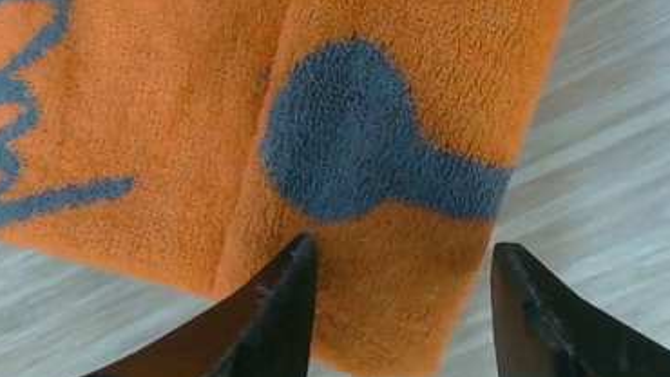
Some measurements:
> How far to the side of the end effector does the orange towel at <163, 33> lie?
Left by 5.4 centimeters.
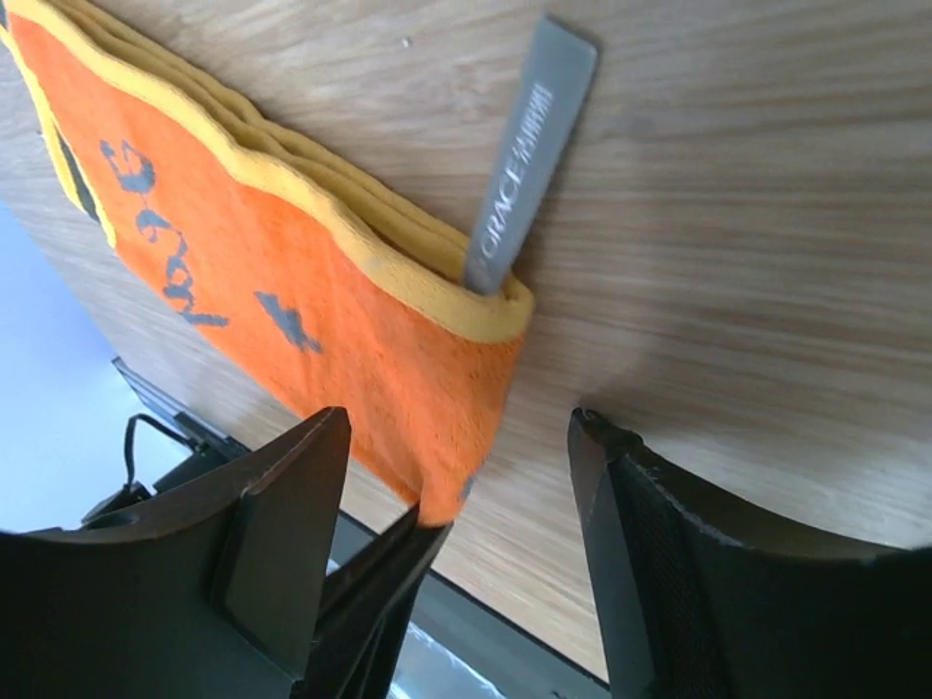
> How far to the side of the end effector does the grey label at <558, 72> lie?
Right by 1.8 centimeters.
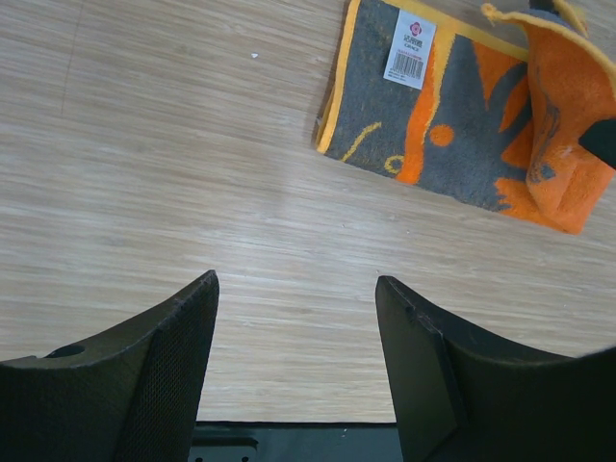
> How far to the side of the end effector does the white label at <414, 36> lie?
Right by 8.1 centimeters.
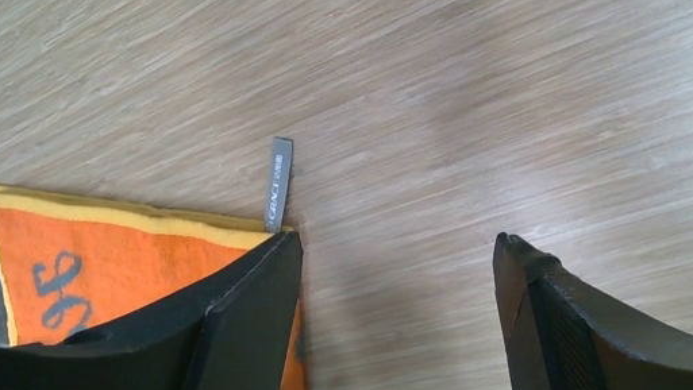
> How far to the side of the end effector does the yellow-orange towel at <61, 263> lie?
Left by 23.0 centimeters.
